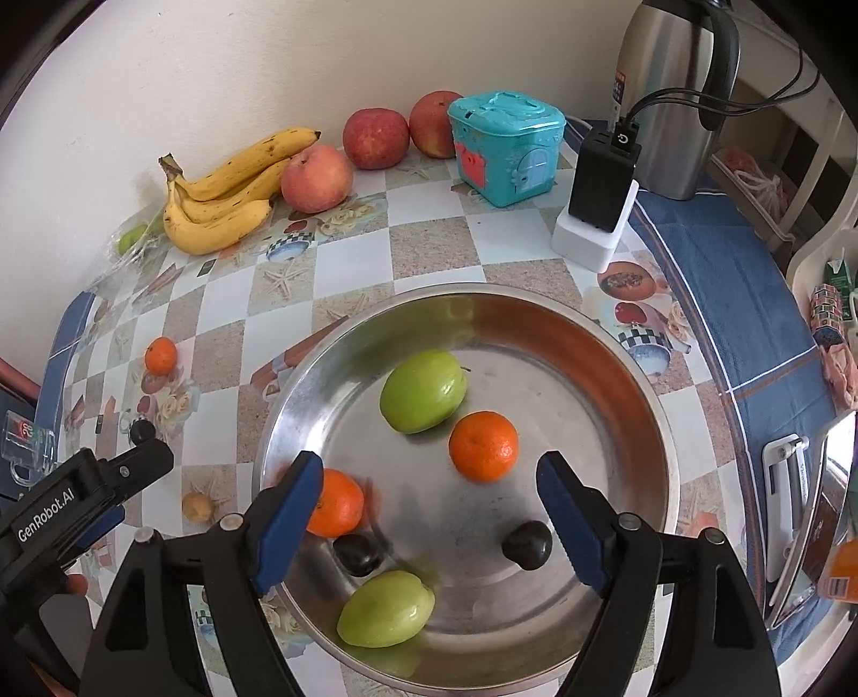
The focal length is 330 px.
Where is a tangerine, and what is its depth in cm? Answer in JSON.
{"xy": [162, 354], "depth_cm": 22.5}
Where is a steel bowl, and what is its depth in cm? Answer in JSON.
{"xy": [504, 630], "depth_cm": 13.6}
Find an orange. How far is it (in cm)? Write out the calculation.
Location: (483, 441)
Opposite edges: (448, 446), (518, 446)
Size in pixels = 518 − 448 = 70 px
Actual size ≈ 3.5 cm
Depth = focal length × actual size ÷ size in pixels = 330 × 3.5 ÷ 70 = 16.5 cm
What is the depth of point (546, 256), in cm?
23.0
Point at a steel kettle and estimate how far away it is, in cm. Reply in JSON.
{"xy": [671, 161], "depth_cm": 21.4}
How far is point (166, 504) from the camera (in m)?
0.193
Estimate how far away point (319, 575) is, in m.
0.153
